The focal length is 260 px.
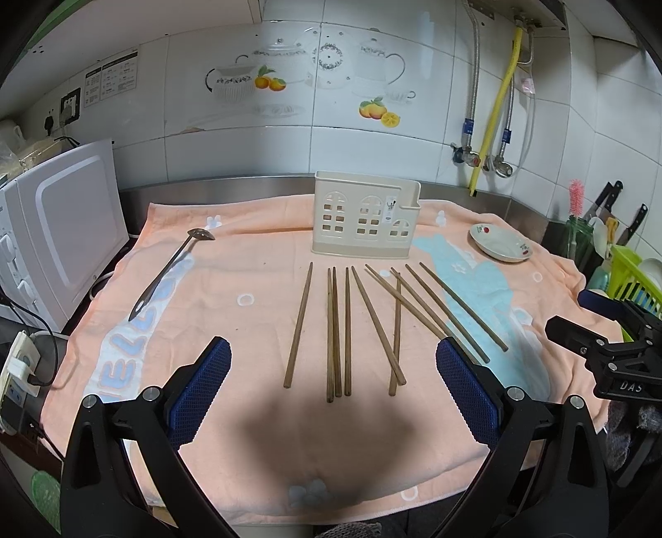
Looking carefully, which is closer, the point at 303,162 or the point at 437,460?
the point at 437,460

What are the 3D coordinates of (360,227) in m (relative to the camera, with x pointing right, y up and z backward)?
(0.047, 0.070, -0.445)

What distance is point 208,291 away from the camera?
349 millimetres

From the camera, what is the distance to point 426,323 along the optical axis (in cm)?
33.5

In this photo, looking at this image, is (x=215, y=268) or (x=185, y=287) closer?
(x=185, y=287)

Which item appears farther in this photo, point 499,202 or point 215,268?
point 499,202

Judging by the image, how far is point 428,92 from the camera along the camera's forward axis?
0.468 metres

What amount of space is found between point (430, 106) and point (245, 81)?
0.420 meters

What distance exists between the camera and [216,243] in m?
0.454

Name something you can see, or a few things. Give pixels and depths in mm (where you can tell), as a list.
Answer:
- metal spoon (150, 291): 320 mm
- small white dish (501, 244): 576 mm
- cream holder (364, 219): 437 mm
- white microwave (62, 232)
- peach towel (248, 331): 300 mm
- yellow hose (501, 99): 428 mm

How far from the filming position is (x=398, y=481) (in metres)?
0.160

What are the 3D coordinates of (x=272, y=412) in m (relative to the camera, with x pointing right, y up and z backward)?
(-0.060, -0.141, -0.214)

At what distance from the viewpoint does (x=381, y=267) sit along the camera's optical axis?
0.456m

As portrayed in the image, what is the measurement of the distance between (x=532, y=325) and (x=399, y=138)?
1.590ft

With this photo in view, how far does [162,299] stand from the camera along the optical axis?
0.309 m

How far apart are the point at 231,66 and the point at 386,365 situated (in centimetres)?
59.3

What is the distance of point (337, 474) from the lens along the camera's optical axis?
0.166m

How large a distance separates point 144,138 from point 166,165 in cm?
9.1
